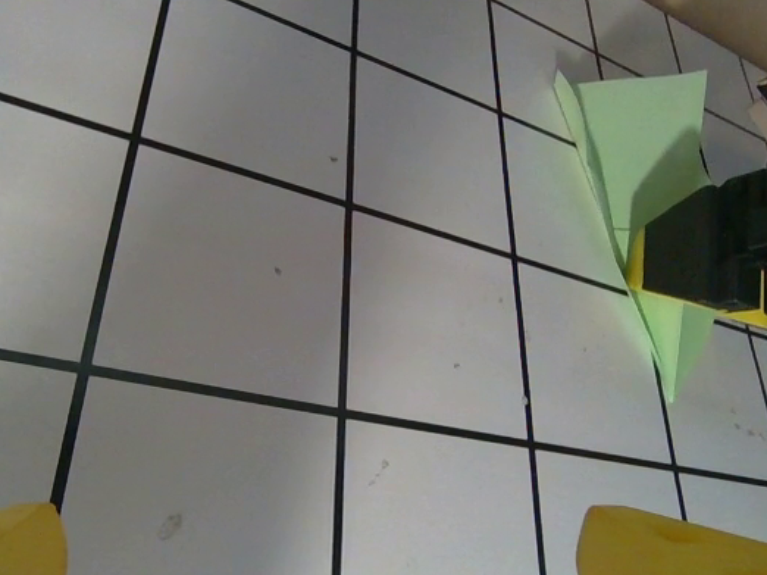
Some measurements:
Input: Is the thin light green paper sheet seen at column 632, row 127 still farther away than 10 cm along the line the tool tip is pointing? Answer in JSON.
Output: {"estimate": true}
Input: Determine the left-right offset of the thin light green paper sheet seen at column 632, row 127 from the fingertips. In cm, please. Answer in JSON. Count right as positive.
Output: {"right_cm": 19.8}
